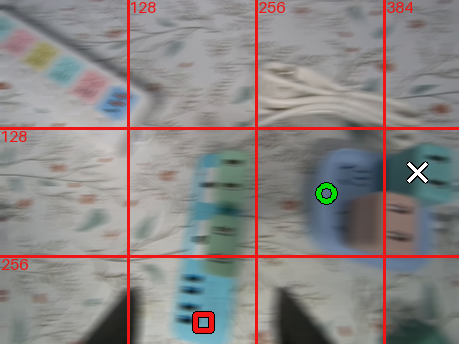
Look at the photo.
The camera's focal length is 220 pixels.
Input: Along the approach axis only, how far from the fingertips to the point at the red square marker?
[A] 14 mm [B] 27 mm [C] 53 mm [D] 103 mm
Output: C
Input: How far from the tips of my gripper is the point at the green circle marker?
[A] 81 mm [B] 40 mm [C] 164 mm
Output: C
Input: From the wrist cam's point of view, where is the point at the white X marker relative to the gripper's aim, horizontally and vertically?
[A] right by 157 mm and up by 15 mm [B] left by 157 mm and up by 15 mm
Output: A
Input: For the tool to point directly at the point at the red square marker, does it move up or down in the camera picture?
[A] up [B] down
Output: B
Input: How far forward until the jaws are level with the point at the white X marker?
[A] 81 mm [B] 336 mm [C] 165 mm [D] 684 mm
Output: A
